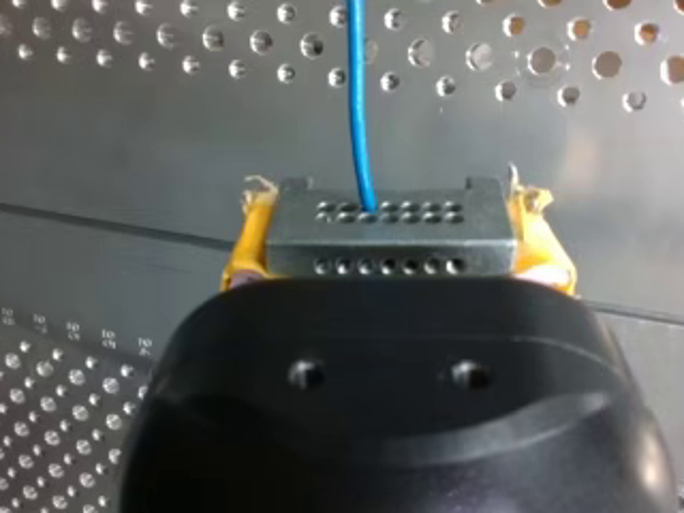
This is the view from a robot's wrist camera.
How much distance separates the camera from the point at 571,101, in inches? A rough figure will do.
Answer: 8
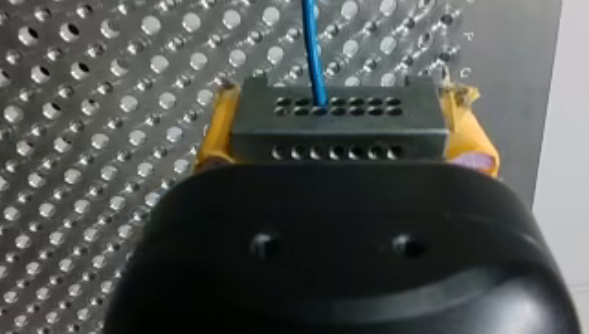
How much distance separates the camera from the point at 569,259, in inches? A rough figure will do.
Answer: 49
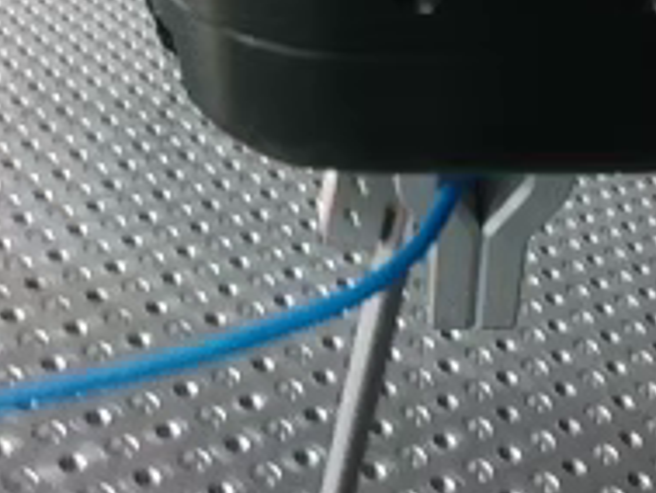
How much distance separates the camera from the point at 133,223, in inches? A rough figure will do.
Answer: 16
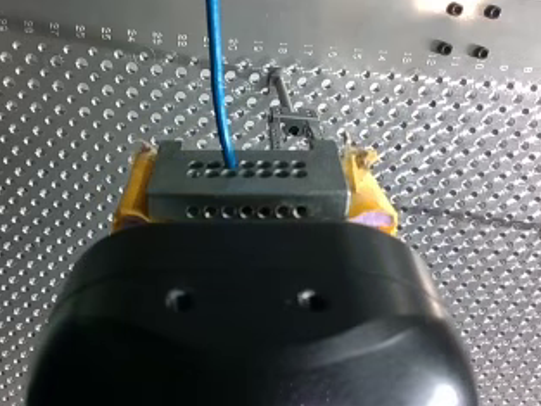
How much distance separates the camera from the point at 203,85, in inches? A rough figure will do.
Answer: 17
